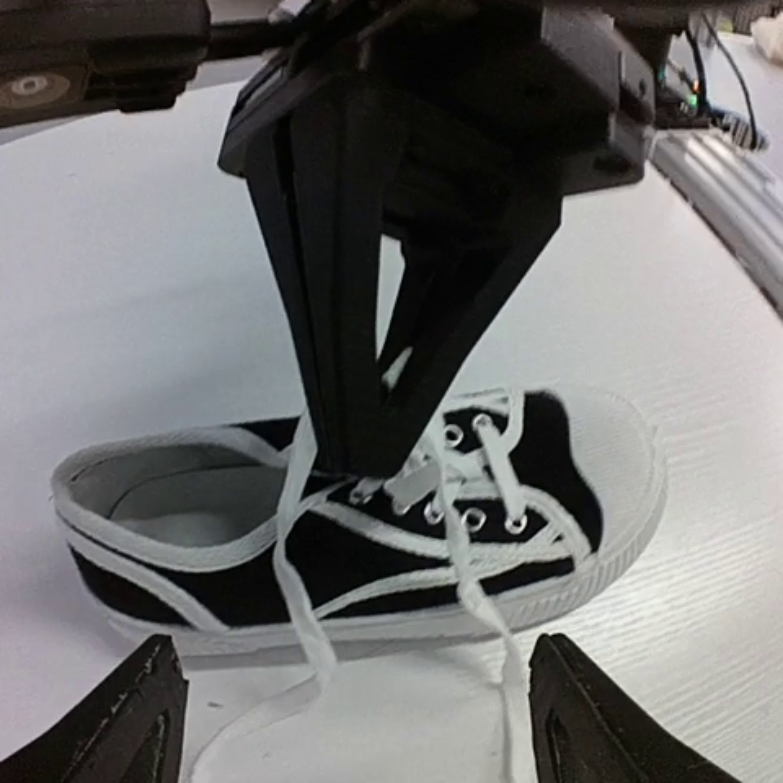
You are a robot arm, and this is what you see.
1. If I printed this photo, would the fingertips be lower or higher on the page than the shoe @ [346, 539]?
lower
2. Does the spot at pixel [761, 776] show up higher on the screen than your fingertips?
nope
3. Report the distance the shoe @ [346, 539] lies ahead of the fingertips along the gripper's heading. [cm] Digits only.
7.4
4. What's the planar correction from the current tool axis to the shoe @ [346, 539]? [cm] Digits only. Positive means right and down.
[-0.5, 3.2]
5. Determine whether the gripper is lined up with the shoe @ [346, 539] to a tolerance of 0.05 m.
yep
